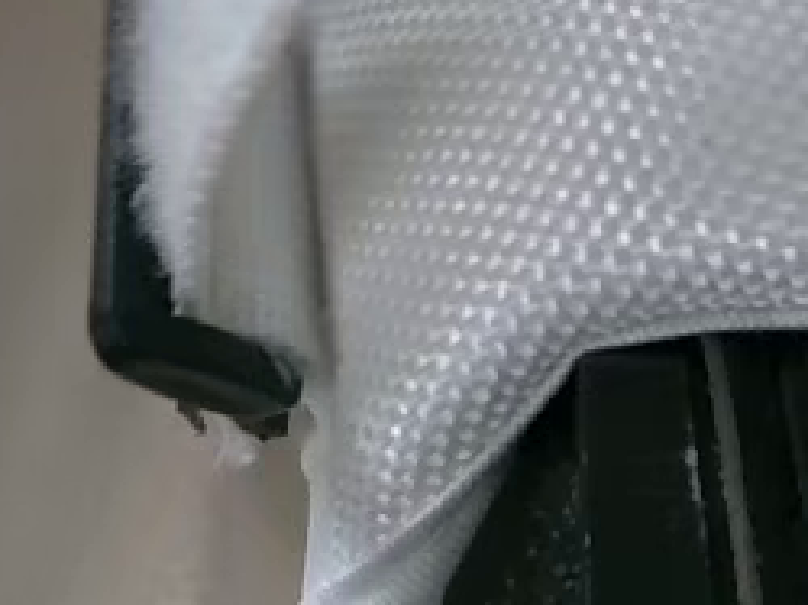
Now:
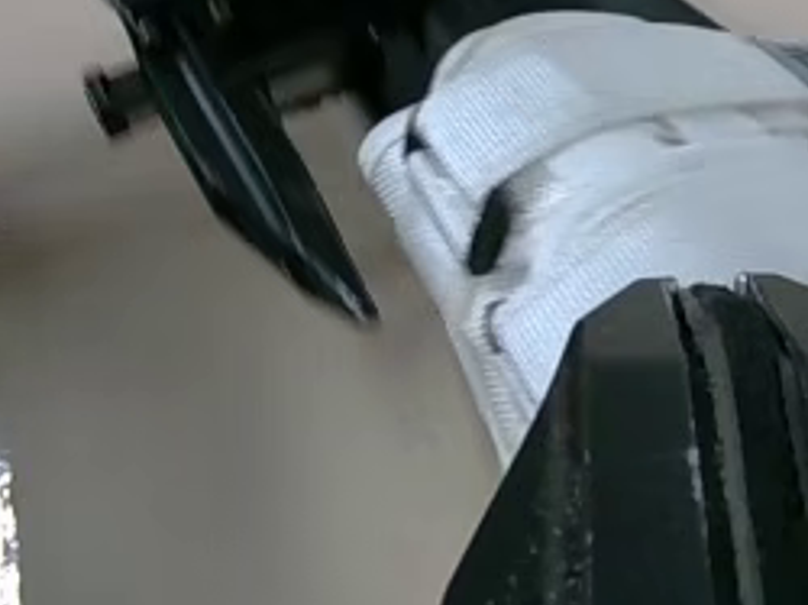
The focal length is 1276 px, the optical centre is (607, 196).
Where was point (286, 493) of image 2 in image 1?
[62, 258]
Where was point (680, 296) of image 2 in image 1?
on the gripper
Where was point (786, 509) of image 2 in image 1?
on the gripper
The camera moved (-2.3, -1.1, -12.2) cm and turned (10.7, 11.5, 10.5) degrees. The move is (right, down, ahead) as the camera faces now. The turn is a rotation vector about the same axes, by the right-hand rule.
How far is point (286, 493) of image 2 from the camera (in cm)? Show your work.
Match in image 1: (62, 258)
Lens distortion: small
Without the rotation = (62, 258) rotated by (-10.7, -11.5, -10.5) degrees = (-253, 665)
Shift in x = -253 - 286 = -539 px
Pixels from centre = -253 - 607 = -860 px
Depth = (focal length × move right - pixels from centre × move ahead) / shift = (1276 × (-2.3) - (-860) × (-12.2)) / (-539) = (-2934.8 - 10492) / (-539) = -13426.8 / (-539) = 24.9 cm
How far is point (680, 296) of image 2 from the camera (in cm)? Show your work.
Match in image 1: it moves with the camera, so can't triangulate
Estimated depth ≈ 8.1 cm
